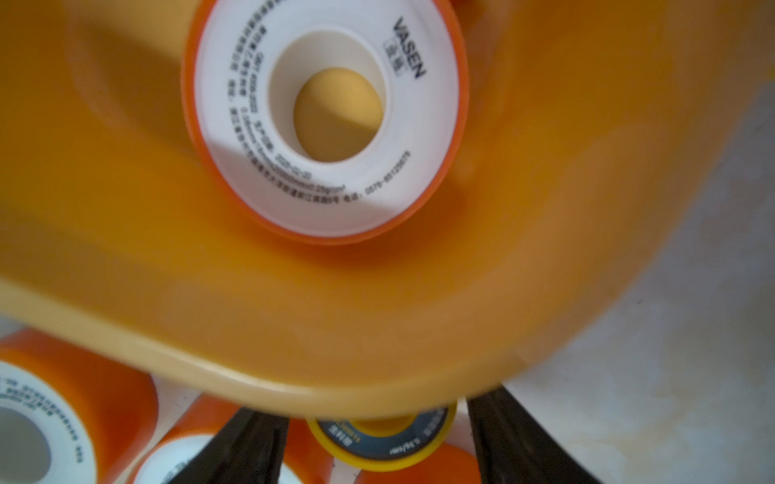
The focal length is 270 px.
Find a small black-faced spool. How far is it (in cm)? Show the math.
Location: (384, 440)
Edges: (324, 448), (447, 434)
Span in pixels = √((447 - 324)² + (448 - 434)²) = 124 px
Real span ≈ 4.5 cm
Depth = focal length · real span / span in pixels = 270 · 4.5 / 124 = 9.8 cm
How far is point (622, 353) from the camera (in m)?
0.111
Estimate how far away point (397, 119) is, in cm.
7.4
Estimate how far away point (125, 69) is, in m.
0.092
